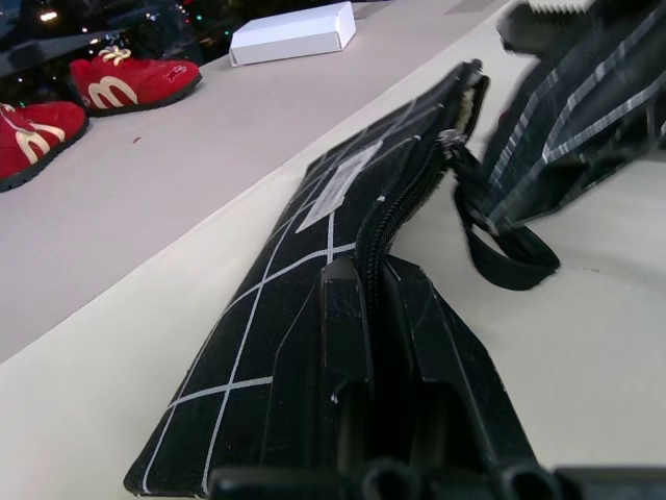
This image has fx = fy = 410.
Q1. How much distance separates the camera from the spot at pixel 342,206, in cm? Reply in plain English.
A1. The camera sees the spot at pixel 342,206 at a depth of 13.1 cm.

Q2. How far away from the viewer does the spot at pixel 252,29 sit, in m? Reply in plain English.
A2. The distance from the camera to the spot at pixel 252,29 is 0.583 m.

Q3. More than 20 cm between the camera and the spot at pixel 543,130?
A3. no

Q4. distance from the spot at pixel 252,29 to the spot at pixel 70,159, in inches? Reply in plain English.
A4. The spot at pixel 252,29 and the spot at pixel 70,159 sit about 12.2 in from each other.

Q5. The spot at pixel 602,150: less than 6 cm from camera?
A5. no

